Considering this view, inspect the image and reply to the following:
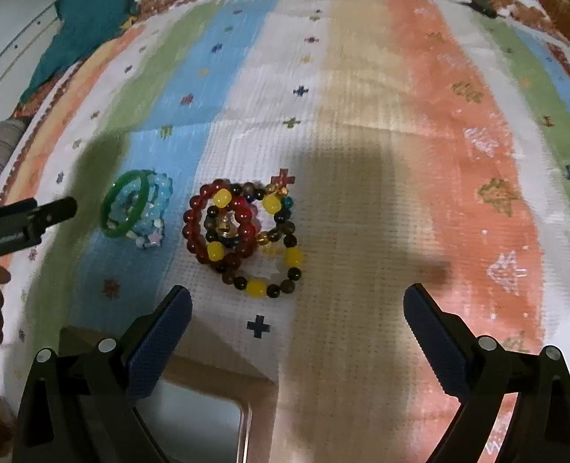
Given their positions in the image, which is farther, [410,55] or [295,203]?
[410,55]

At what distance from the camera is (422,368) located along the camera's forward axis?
14.5 cm

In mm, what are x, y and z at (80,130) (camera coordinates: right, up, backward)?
(-330, 153, -311)

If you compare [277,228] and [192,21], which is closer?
[277,228]

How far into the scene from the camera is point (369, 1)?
12.63 inches

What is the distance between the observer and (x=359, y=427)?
0.14 metres

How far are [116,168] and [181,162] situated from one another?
0.10 m

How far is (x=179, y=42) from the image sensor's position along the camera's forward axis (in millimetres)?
350

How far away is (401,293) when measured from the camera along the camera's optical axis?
16.6cm

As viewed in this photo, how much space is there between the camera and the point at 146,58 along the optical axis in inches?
13.87

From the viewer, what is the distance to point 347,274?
0.18 m

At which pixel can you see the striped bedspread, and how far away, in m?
(433, 150), 0.199 m

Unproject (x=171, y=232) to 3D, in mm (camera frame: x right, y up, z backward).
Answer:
(-98, -2, -216)

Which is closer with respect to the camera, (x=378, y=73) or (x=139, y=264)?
(x=139, y=264)

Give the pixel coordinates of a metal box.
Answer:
(212, 420)

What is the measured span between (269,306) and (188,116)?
0.22 meters

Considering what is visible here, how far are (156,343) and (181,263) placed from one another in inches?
5.17

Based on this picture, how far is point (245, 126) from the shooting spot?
0.790 ft

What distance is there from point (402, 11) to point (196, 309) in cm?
50.6
